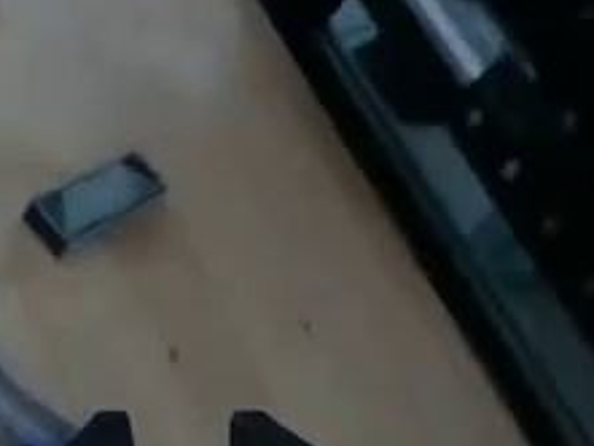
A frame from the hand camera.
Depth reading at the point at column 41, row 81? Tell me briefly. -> Depth: 0.390 m.
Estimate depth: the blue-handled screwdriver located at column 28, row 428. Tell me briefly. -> 0.278 m.
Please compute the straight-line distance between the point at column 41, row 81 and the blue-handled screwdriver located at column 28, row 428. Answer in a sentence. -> I'd say 0.176 m.
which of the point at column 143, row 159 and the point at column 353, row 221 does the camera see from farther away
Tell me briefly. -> Probably the point at column 353, row 221.
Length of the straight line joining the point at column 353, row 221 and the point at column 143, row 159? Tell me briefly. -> roughly 0.120 m
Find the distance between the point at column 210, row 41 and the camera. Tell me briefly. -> 0.479 m from the camera.
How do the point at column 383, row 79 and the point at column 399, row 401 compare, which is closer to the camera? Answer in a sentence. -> The point at column 399, row 401 sits closer.
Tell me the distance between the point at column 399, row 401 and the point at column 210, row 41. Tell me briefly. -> Roughly 0.214 m.
